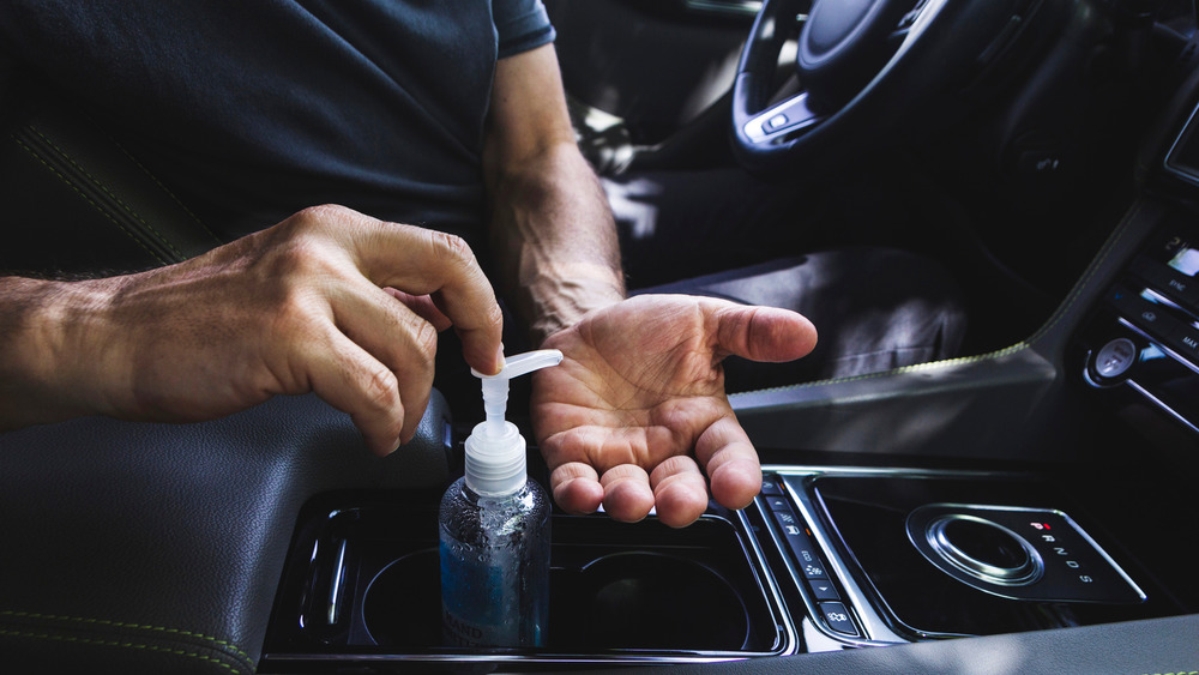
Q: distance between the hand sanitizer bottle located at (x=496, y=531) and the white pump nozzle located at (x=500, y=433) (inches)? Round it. About 2 inches.
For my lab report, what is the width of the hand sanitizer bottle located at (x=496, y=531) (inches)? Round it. About 2 inches.
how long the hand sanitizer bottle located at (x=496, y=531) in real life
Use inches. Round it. About 5 inches.
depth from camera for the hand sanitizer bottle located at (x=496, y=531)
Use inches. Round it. About 17 inches.
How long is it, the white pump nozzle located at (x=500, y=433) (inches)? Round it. About 2 inches.
